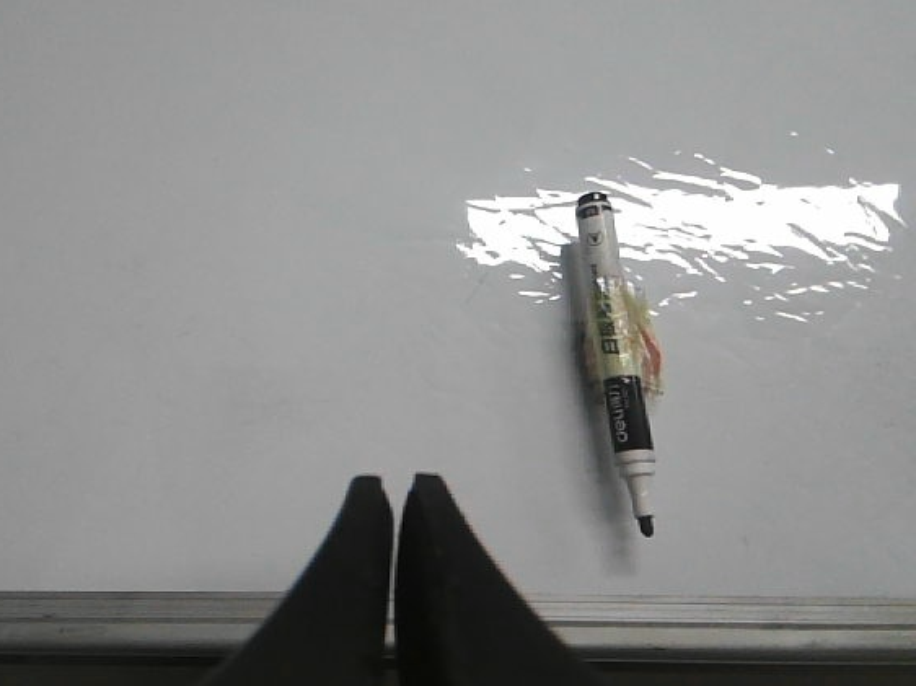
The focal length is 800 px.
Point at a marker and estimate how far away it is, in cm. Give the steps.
Position in the image: (616, 365)
Endpoints: (590, 194), (647, 537)
Apparent size = sqrt((647 - 590)**2 + (537 - 194)**2) = 348 px
Real size ~ 13.5 cm
Distance = focal length * real size / apparent size = 800 * 13.5 / 348 = 31.0 cm
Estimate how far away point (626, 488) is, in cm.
30.5
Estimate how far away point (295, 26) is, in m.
0.40
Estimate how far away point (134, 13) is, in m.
0.40
